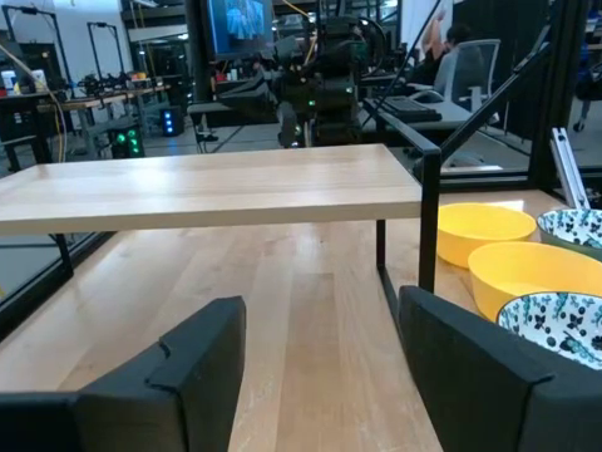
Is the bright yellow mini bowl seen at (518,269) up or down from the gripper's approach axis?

Down

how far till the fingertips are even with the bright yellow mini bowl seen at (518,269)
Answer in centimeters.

29.1 centimeters

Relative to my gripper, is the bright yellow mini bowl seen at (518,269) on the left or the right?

Right

